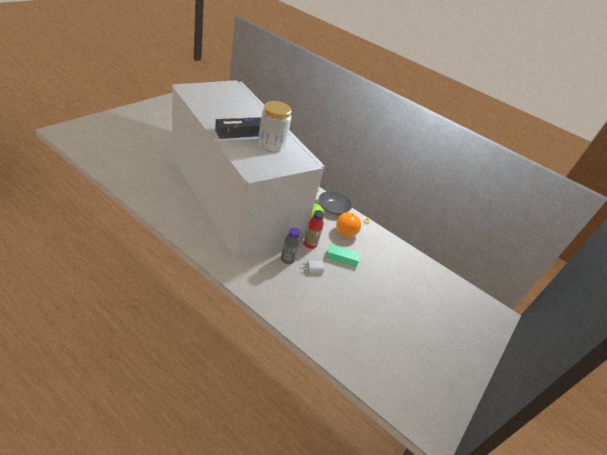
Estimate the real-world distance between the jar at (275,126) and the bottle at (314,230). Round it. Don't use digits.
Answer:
thirty-three centimetres
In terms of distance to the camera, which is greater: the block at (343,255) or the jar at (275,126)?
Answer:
the block
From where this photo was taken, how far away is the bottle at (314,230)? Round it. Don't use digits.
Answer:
one hundred twenty-four centimetres
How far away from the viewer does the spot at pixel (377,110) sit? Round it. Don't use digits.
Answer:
one hundred sixty-six centimetres
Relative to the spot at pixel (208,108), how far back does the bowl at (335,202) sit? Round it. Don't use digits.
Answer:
twenty-three centimetres
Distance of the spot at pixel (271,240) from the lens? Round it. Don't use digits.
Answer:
one hundred twenty-two centimetres
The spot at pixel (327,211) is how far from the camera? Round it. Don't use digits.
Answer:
one hundred forty-one centimetres
